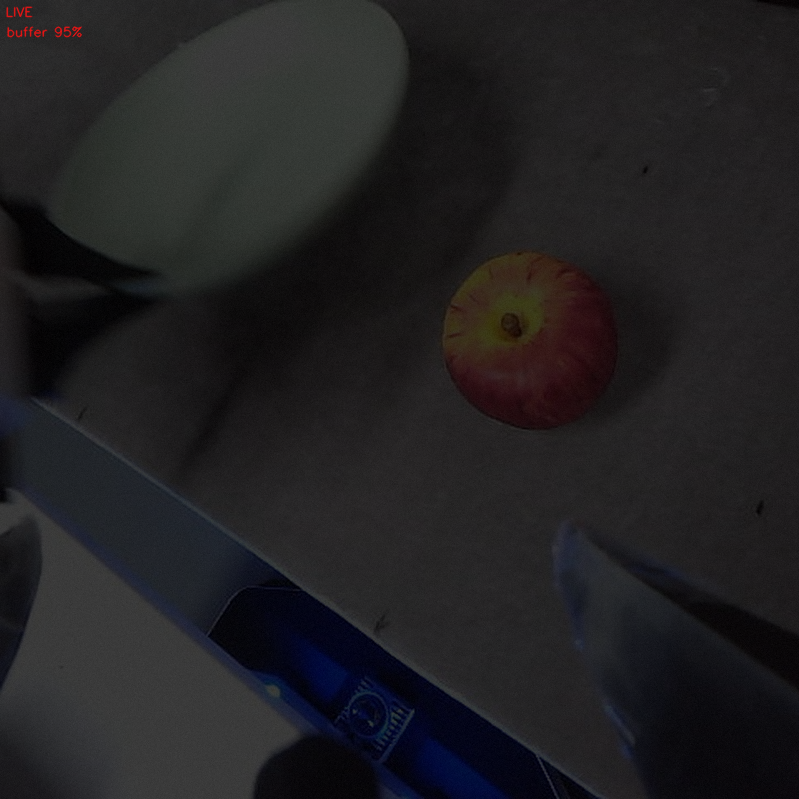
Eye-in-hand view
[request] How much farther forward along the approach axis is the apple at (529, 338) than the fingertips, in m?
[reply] 0.168
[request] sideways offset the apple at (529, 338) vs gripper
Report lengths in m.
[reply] right: 0.089
